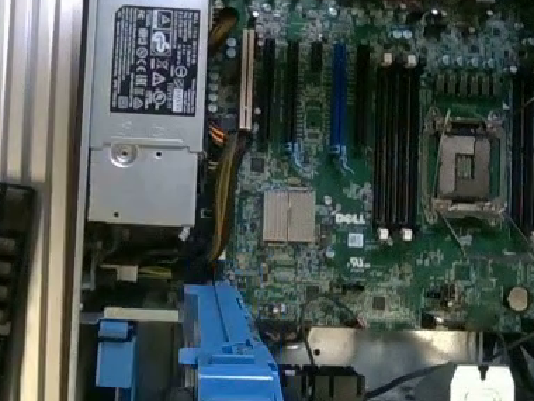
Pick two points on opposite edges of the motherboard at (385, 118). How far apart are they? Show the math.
Physical span: about 28.8 cm
Edges: (384, 329), (386, 1)
Apparent span = sqrt((386 - 384)^2 + (329 - 1)^2) = 328 px
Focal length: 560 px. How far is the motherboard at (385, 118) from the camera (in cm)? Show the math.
Distance from the camera = focal length * physical span / apparent span = 560 * 28.8 / 328 = 49.2 cm
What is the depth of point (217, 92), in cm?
47.5
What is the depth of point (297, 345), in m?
0.471
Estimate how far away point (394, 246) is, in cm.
47.9
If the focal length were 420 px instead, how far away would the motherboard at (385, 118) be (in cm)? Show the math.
Distance from the camera = focal length * physical span / apparent span = 420 * 28.8 / 328 = 36.9 cm
